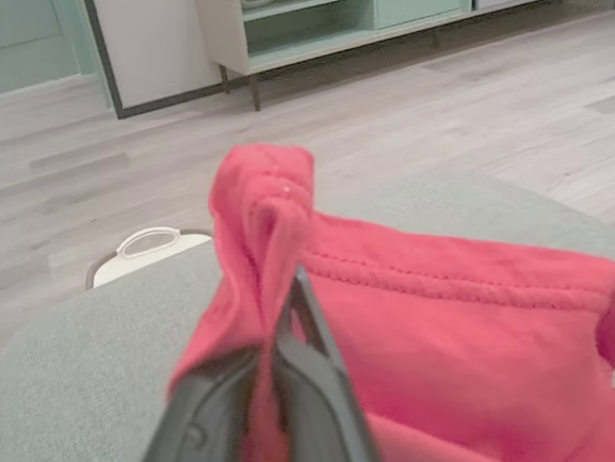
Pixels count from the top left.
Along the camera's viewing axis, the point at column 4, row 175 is 1.72 m out.
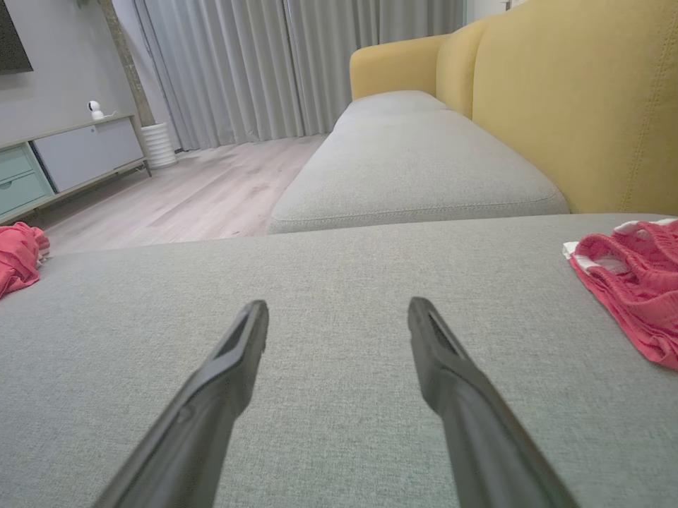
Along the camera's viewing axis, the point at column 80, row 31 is 2.72 m out.
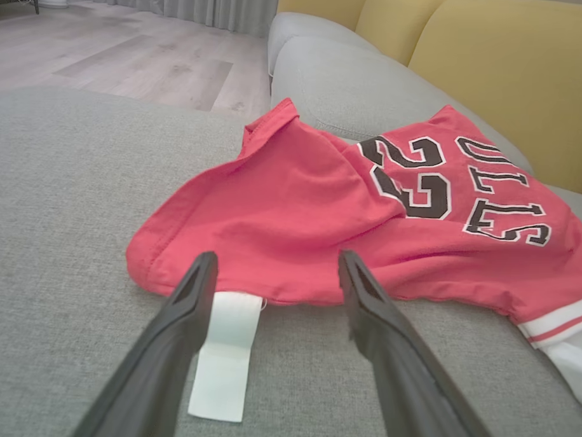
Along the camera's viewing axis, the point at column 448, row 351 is 0.18 m out.
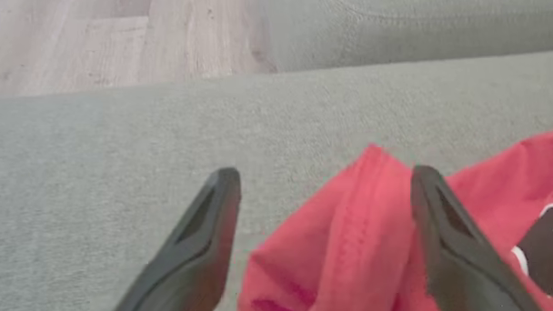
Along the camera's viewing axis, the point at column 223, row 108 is 0.29 m out.
